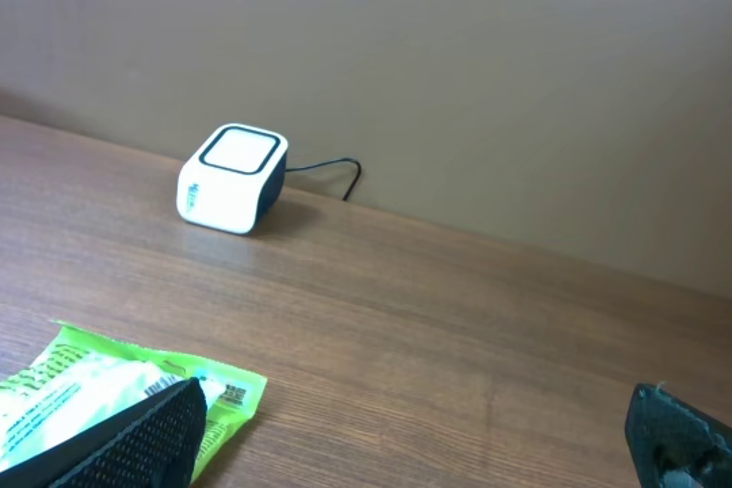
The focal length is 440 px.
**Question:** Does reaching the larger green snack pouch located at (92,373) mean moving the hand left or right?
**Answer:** Left.

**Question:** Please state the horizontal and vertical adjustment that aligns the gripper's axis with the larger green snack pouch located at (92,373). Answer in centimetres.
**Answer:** 18.7 centimetres left, 10.2 centimetres down.

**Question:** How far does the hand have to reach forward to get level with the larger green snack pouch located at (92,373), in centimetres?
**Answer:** 12.4 centimetres.

